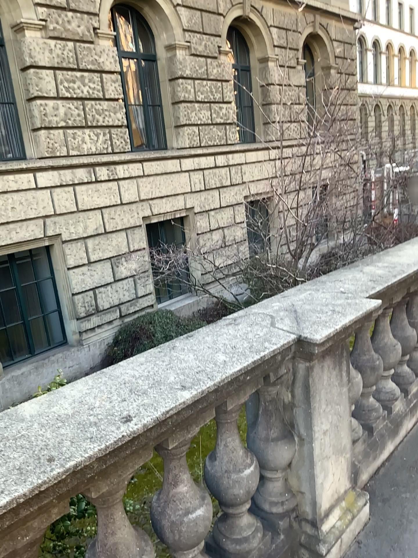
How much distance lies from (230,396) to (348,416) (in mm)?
813

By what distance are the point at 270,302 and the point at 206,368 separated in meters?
0.62

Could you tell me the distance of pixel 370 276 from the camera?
2.20 m

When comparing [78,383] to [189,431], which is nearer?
[78,383]

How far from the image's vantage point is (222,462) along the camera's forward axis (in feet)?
5.24

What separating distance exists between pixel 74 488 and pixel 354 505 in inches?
59.6

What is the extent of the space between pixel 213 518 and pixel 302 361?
65cm

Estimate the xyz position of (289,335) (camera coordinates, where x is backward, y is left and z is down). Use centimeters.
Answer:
(-151, -27, 21)

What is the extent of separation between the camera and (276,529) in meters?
1.80

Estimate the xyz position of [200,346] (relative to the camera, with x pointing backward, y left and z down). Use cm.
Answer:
(-145, 2, 23)

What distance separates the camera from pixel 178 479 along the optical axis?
1.43 meters

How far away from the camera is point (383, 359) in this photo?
2.59m

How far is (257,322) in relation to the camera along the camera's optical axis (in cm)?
164

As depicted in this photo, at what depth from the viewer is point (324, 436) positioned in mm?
1833

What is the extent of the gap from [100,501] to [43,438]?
339 mm

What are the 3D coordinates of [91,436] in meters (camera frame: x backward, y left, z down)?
(-1.01, 0.26, 0.36)

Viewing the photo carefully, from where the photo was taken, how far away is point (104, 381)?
50.2 inches

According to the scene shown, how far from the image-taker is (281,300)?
187cm

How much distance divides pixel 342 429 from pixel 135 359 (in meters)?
1.05
